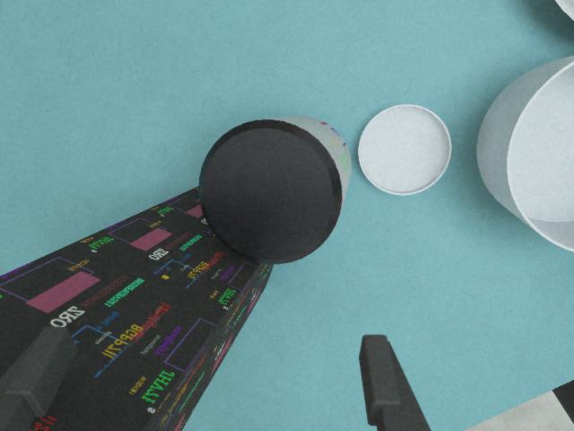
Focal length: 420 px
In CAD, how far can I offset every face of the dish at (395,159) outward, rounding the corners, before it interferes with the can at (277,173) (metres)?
0.006
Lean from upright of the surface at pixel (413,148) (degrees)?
90
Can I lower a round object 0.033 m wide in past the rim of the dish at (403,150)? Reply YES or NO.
YES
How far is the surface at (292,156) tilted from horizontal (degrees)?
0
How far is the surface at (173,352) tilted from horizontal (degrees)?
90
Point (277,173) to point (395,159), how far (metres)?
0.124
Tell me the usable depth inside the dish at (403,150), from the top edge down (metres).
0.007
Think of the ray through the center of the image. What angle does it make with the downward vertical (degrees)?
18
